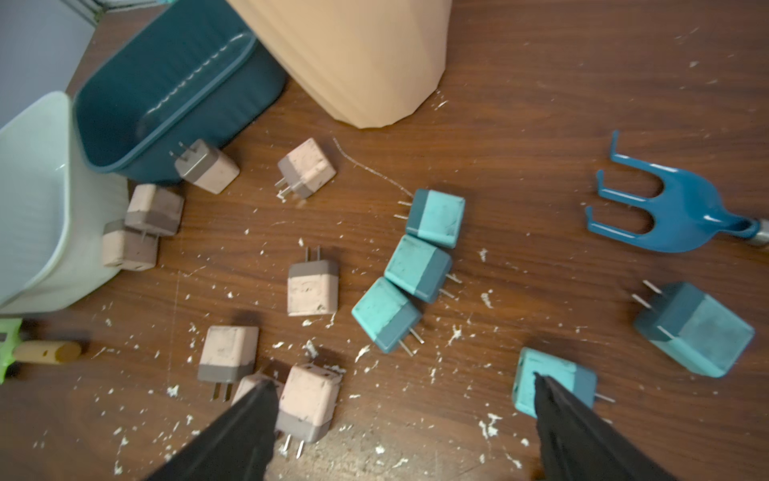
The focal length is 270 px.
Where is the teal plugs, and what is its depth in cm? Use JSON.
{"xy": [419, 266], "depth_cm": 22.6}
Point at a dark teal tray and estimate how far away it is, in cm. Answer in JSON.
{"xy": [166, 75], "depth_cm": 38.2}
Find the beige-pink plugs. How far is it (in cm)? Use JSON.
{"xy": [312, 292], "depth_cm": 24.3}
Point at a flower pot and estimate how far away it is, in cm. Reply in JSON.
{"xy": [353, 55], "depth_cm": 20.7}
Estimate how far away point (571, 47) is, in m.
0.277
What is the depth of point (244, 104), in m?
0.320
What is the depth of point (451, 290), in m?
0.243
